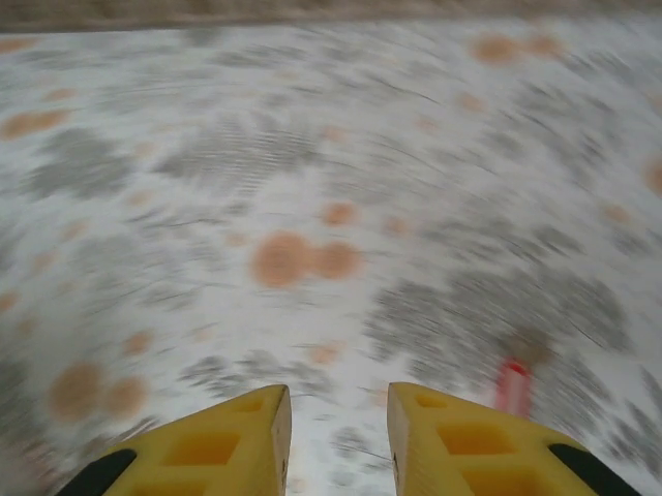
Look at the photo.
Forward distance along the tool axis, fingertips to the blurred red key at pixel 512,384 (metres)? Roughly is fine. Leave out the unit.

0.10

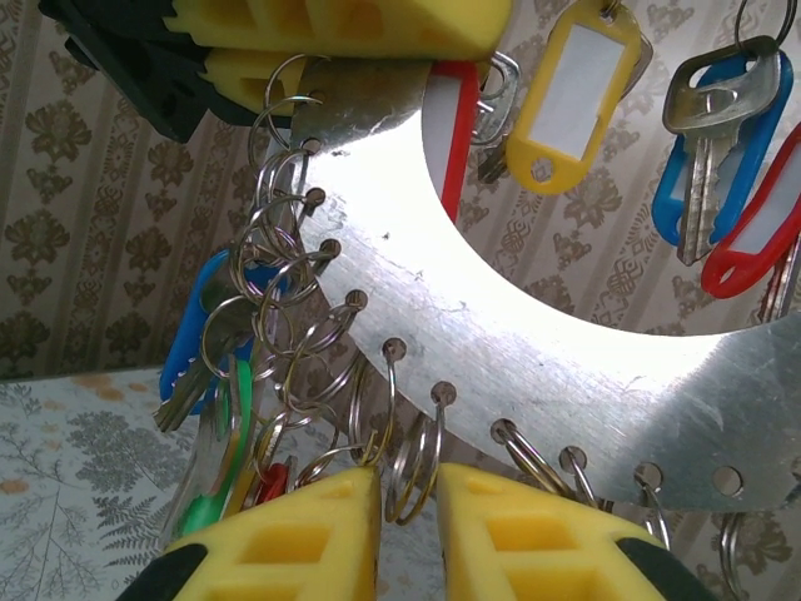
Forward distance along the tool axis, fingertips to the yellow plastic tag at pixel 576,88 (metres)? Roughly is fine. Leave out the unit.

0.06

